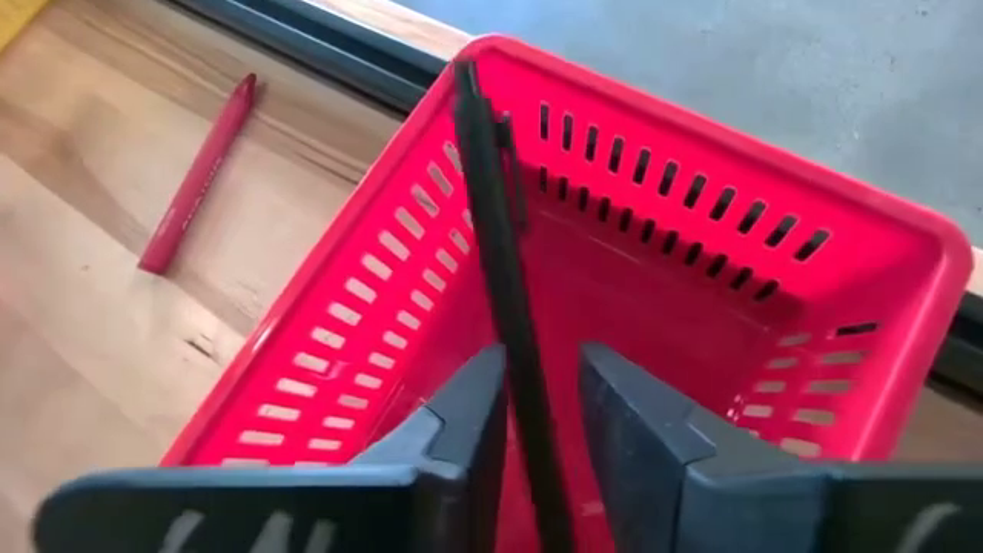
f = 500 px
1. Suppose the arm on whichever side of the frame is closer handles the red bin at x=693, y=307. Is that the right-side arm?
yes
2. Which way should the red crayon be pushed to move it toward the nearest side edge of the photo, right or left?
left
